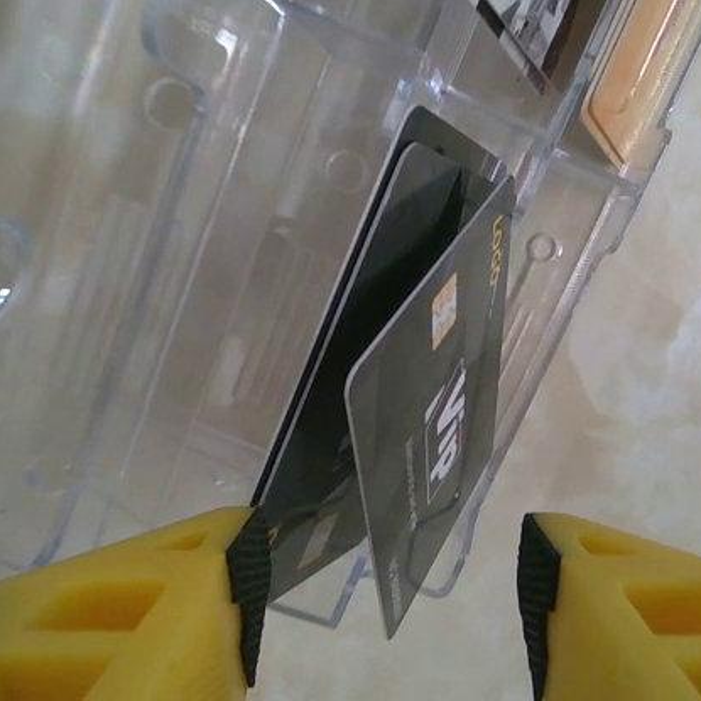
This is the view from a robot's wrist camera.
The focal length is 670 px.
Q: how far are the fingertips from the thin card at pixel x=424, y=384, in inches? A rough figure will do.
1 inch.
